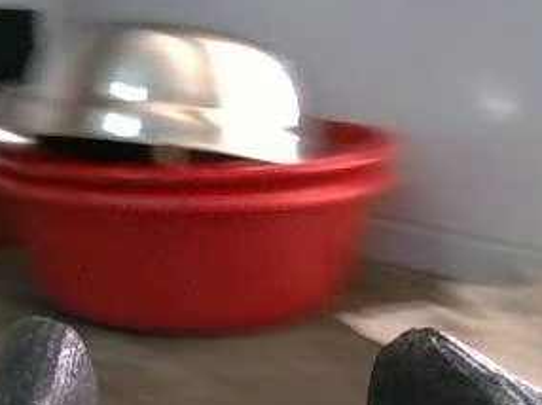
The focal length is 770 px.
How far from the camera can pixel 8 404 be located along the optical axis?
0.073m

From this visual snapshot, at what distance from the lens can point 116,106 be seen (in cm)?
45.9

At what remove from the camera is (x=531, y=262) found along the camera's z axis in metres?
0.568

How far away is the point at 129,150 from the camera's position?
1.510ft

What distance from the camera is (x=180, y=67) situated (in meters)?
0.472

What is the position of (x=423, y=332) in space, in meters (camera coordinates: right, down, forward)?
(0.019, 0.017, 0.100)

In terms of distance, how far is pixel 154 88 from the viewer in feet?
1.528

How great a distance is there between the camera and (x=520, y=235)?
57.2 centimetres

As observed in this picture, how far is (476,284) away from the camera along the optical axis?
59.5cm

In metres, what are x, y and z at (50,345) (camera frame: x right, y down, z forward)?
(-0.026, 0.017, 0.088)

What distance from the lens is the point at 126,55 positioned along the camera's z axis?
476mm

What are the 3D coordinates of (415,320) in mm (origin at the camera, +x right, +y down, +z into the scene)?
(93, 78, 509)
